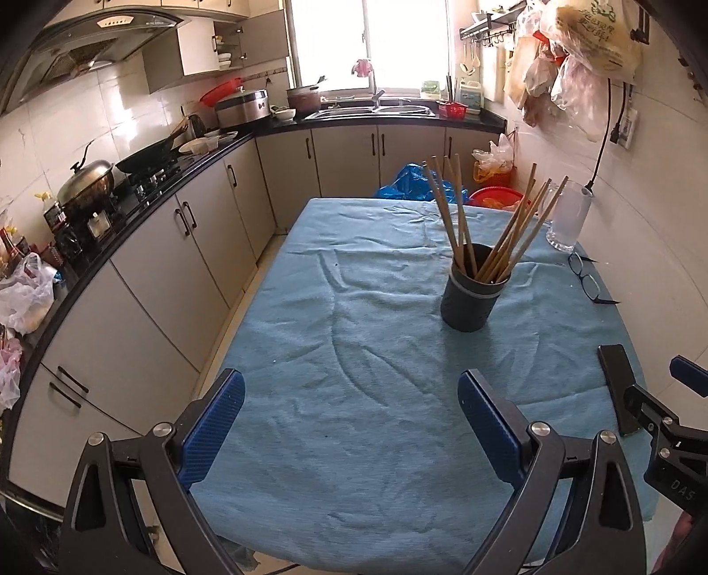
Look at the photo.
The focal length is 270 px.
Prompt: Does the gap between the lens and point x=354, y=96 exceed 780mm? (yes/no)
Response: Yes

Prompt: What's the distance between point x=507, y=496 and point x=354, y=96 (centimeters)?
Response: 218.8cm

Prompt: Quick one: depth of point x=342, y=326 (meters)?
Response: 0.386m

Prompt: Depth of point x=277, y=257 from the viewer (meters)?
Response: 0.507m

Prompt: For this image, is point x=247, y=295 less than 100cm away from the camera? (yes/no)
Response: No

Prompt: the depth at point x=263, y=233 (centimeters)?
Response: 165.5cm

